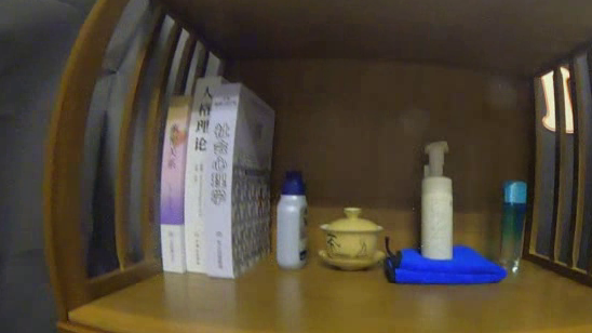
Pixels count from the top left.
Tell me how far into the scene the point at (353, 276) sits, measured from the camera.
395 millimetres or so.

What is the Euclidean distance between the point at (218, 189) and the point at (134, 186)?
I get 101 millimetres.

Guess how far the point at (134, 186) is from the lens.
The point at (134, 186) sits about 377 millimetres away.

